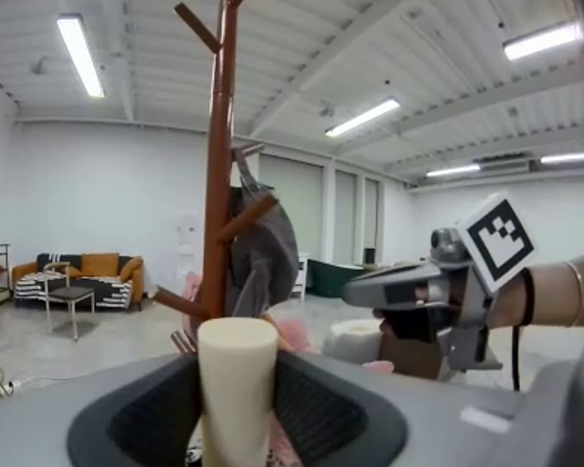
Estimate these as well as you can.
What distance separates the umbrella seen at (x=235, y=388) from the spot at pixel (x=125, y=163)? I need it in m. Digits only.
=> 3.55
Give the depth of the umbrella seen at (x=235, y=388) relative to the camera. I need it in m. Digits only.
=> 0.08
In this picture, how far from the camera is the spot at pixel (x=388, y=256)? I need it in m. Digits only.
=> 5.07
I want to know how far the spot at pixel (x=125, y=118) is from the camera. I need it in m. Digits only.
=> 2.43
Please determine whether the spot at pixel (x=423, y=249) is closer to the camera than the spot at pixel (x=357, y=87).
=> no
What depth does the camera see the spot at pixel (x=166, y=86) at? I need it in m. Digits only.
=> 2.18
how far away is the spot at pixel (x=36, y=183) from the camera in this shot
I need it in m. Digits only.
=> 1.81
